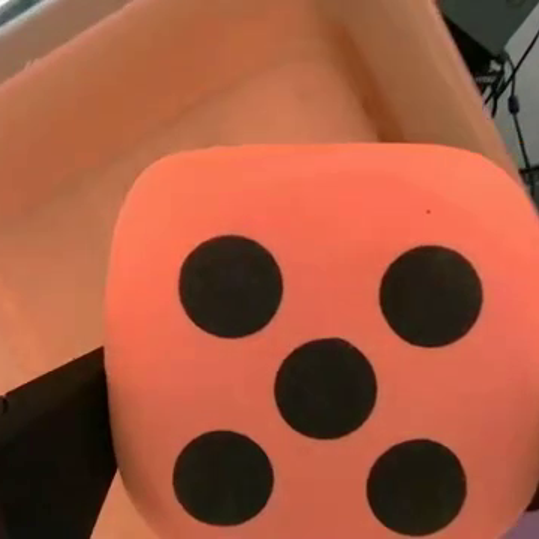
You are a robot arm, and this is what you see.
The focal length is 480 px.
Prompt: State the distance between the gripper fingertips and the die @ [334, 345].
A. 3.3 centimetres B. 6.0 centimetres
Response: A

